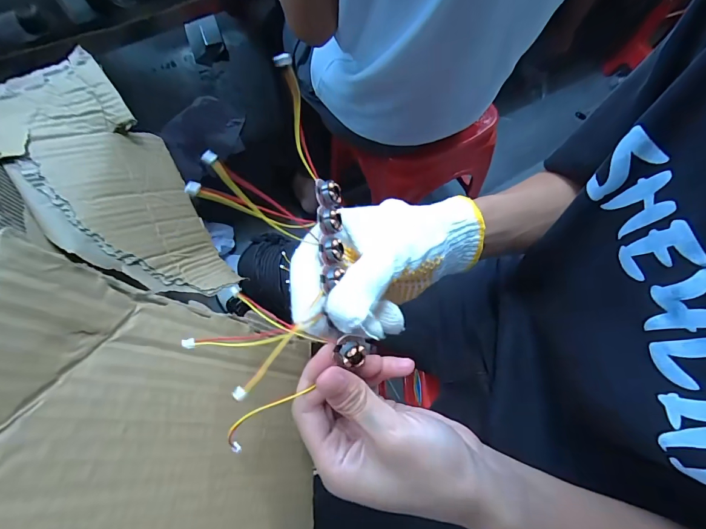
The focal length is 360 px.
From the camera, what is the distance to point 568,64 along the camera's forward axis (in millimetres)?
1307

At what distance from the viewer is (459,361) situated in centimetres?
42.3

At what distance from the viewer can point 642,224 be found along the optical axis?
0.248 meters

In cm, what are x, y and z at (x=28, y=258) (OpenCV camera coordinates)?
(-13.2, -0.2, 14.5)

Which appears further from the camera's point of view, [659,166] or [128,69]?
[128,69]

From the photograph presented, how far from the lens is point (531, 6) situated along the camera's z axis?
0.454 m

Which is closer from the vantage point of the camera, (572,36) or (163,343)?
(163,343)

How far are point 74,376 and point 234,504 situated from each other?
108mm

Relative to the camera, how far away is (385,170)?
0.726m

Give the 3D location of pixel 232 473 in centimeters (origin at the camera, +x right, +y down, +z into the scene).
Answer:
(-6.8, 11.7, 20.0)

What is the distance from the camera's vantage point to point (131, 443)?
0.163 metres

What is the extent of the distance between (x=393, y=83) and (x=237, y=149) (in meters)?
0.908

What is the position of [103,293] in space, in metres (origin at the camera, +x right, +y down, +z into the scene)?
(-0.120, 0.014, 0.171)

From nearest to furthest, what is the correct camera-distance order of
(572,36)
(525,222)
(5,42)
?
(525,222)
(5,42)
(572,36)

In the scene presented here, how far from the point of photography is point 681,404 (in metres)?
0.216

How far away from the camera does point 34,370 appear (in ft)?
0.464

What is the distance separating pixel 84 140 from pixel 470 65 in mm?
490

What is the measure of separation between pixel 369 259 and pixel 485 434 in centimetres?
25.8

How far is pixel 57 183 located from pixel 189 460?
1.135ft

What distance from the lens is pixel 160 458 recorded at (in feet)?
0.565

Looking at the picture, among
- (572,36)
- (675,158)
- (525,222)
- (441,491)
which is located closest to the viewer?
(441,491)

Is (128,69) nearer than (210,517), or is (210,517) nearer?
(210,517)

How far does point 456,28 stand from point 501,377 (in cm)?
38.9
